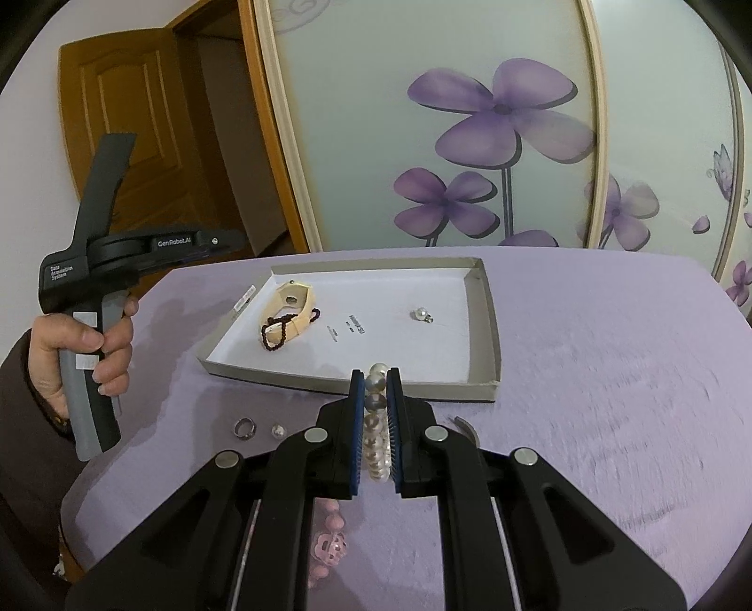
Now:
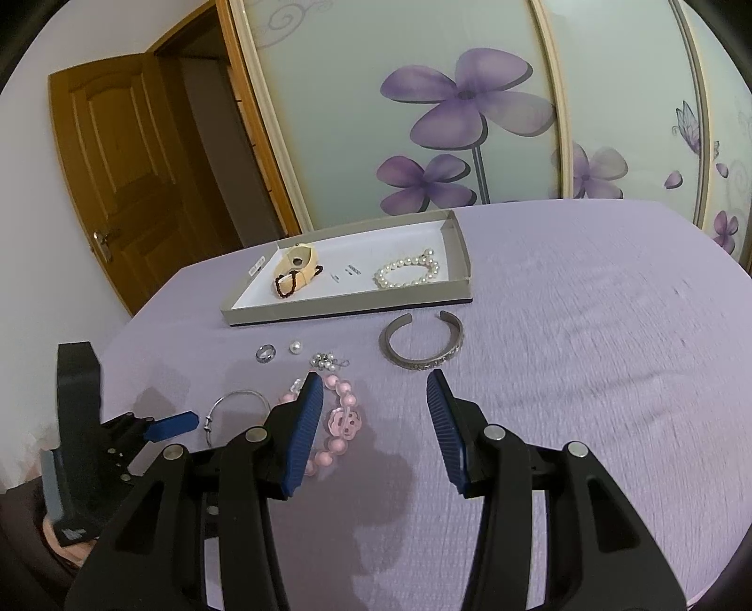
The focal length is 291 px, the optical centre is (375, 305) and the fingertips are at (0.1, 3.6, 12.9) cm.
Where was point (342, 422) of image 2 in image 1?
[327, 547]
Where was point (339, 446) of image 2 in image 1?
[322, 573]
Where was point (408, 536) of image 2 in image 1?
out of view
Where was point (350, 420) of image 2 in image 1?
[336, 545]
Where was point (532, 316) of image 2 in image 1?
[559, 433]
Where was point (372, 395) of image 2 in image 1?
[362, 515]
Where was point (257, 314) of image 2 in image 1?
[238, 373]
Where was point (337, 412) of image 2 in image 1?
[321, 535]
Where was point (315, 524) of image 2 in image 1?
out of view
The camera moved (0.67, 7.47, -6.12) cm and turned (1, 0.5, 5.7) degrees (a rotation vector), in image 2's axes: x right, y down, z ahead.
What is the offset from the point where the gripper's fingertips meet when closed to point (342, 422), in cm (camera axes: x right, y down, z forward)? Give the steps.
Same point in image 1: (327, 547)
Lens distortion: too large to triangulate
Depth ≈ 19.1 cm
Right of the camera ≈ -2.3 cm
Down from the camera ≈ 8.3 cm
Offset = (right, down, depth) − fingertips = (-2.3, 8.3, 19.1) − (0.1, 3.6, 12.9) = (-2.4, 4.7, 6.2) cm
If I closed now, would that point be between the fingertips? no
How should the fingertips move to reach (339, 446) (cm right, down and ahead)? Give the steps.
Same point in image 1: (322, 573)
Lens distortion: too large to triangulate
Depth ≈ 17.5 cm
Right of the camera ≈ -2.4 cm
Down from the camera ≈ 9.4 cm
Offset = (right, down, depth) − fingertips = (-2.4, 9.4, 17.5) − (0.1, 3.6, 12.9) = (-2.5, 5.8, 4.6) cm
If I closed now, would that point be between the fingertips? no
